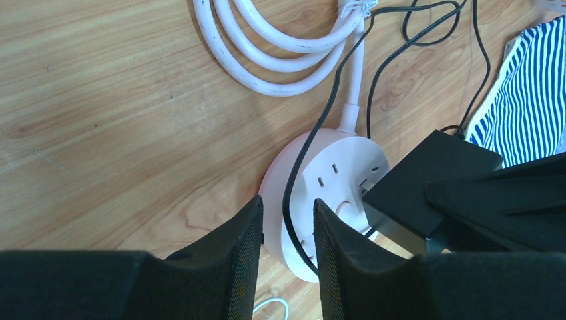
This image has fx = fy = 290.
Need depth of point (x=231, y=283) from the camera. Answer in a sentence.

Point (x=231, y=283) is at a depth of 2.5 inches.

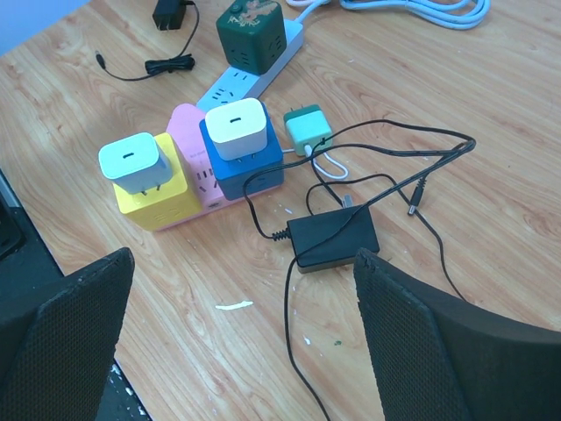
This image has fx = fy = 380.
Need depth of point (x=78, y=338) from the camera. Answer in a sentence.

Point (x=78, y=338) is at a depth of 4.0 inches.

